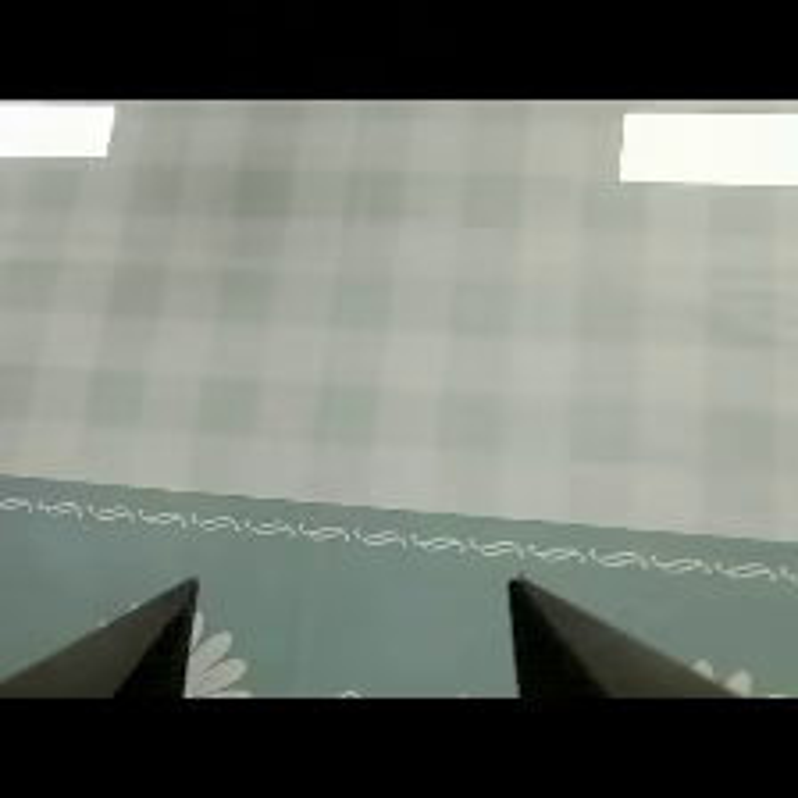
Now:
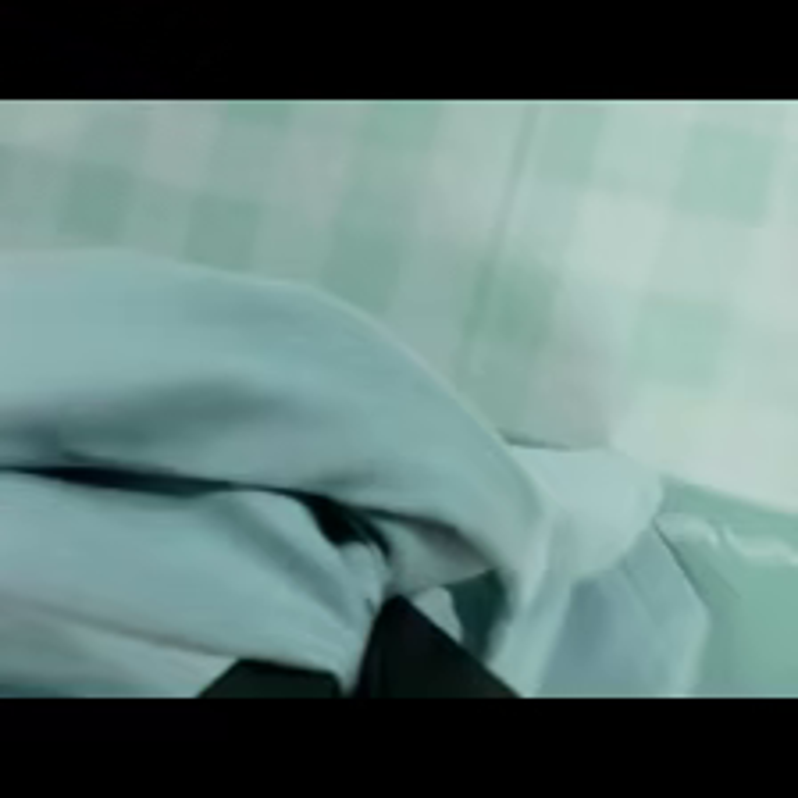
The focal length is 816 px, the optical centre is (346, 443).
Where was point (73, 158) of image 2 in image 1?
out of view
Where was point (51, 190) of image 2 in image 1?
out of view
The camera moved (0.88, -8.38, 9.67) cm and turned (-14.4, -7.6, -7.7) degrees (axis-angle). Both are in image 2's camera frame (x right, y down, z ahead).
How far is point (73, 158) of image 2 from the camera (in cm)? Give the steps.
Same point in image 1: out of view, so can't triangulate
Depth ≈ 47.0 cm
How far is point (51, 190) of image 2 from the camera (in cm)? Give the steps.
Same point in image 1: out of view, so can't triangulate
Depth ≈ 46.9 cm
